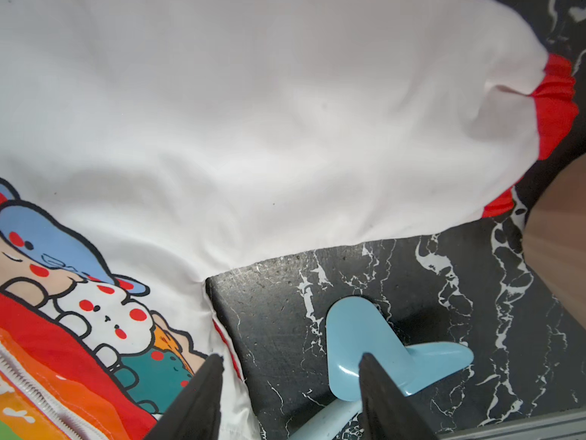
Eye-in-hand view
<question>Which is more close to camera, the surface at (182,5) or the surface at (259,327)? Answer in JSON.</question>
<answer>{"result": "surface at (182,5)"}</answer>
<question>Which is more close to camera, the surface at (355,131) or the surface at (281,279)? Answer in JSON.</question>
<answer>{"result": "surface at (355,131)"}</answer>
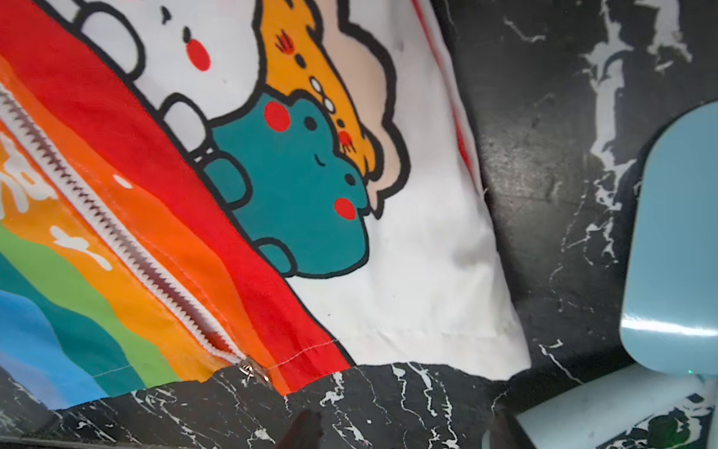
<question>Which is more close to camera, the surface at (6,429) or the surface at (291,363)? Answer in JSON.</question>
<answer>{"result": "surface at (291,363)"}</answer>
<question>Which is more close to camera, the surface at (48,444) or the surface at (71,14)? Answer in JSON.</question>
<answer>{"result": "surface at (71,14)"}</answer>
